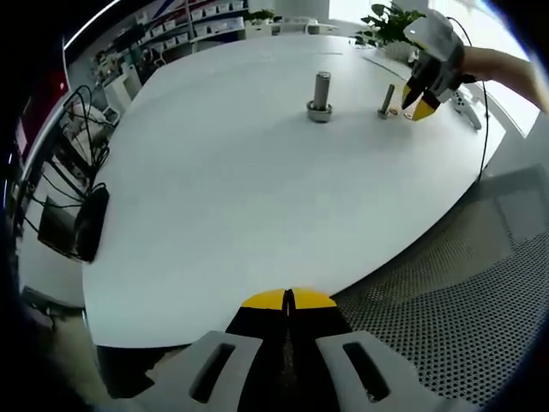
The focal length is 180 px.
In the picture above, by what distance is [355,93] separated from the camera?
27.4 centimetres

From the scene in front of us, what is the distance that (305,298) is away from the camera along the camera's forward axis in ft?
0.305

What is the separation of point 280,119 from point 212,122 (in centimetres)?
10.4

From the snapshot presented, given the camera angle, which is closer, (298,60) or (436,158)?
(436,158)

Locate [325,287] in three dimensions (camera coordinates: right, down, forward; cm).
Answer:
(3.3, 6.3, 13.2)

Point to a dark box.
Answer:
(72,219)

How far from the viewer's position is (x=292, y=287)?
5.27 inches

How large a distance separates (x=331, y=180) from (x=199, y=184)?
5.53 inches

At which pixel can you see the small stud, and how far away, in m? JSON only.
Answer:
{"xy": [387, 101], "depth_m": 0.210}

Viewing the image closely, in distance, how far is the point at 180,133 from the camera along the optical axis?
23.0cm

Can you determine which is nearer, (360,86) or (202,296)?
(202,296)

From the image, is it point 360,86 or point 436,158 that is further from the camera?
point 360,86

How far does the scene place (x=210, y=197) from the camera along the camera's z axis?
17.3cm

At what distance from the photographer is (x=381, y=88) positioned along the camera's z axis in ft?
0.977

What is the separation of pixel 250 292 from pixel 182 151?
19.8cm

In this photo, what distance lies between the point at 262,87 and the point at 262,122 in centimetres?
12.6

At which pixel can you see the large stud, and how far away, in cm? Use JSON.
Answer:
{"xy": [321, 96], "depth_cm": 19.3}

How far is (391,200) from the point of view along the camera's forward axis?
0.545 ft

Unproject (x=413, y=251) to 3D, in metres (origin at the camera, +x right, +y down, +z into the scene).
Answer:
(0.128, 0.043, 0.143)

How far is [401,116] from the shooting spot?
244 mm
